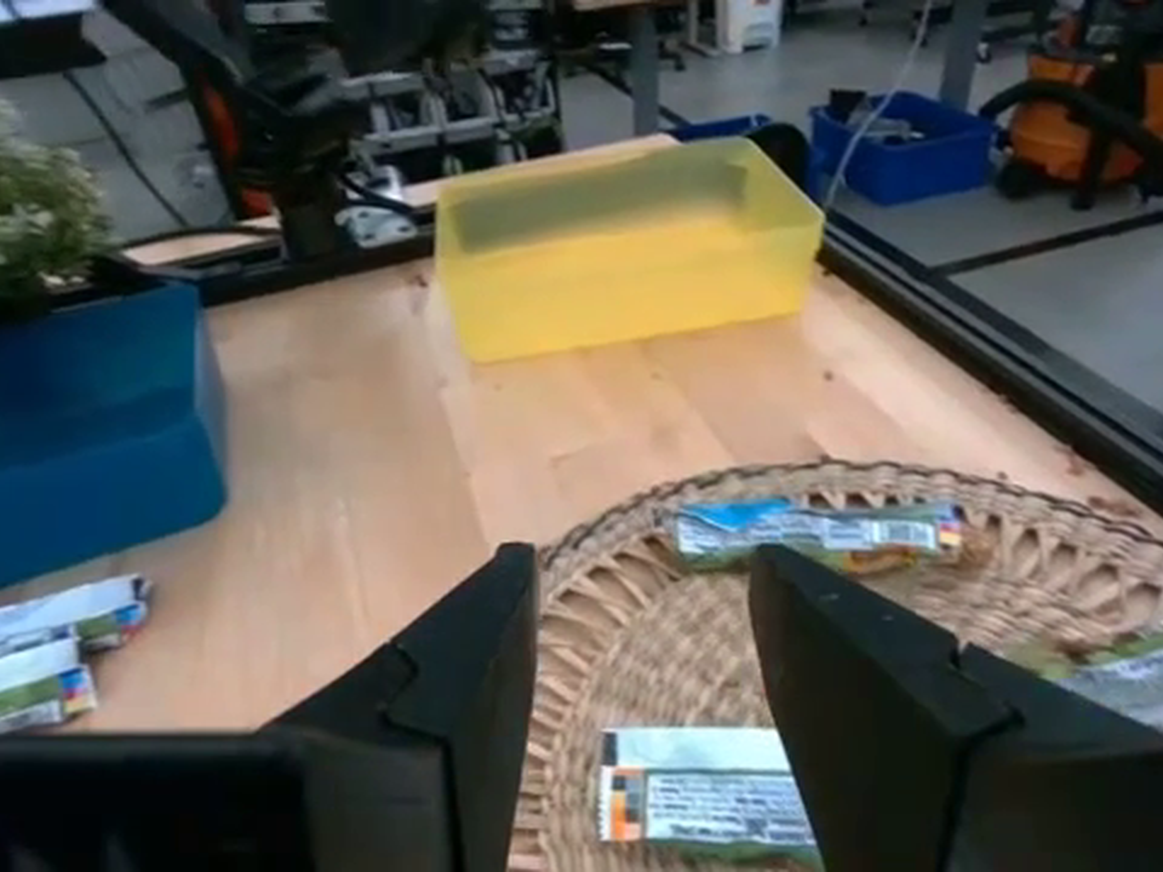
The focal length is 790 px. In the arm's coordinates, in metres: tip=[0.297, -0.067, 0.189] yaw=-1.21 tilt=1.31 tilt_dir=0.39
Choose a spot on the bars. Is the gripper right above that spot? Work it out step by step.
Bars: pixel (810, 529)
Where the gripper would land: below the picture
Offset right in the picture ≈ 0.073 m
Offset up in the picture ≈ 0.170 m
Picture right, in the arm's axes = (cos(yaw), sin(yaw)) = (cos(-1.21), sin(-1.21)) = (0.353, -0.936)
Picture up, in the arm's axes = (-sin(yaw), cos(yaw)) = (0.936, 0.353)
Move = offset right × picture right + offset up × picture up = 0.073 × (0.353, -0.936) + 0.170 × (0.936, 0.353) = (0.185, -0.008) m
Target = tip + move = (0.297, -0.067) + (0.185, -0.008) = (0.482, -0.075) m
Length of the move = √(0.185² + (-0.008)²) = 0.185 m
Lined up (within 0.02 m)? 0.185 ≥ 0.02, so no
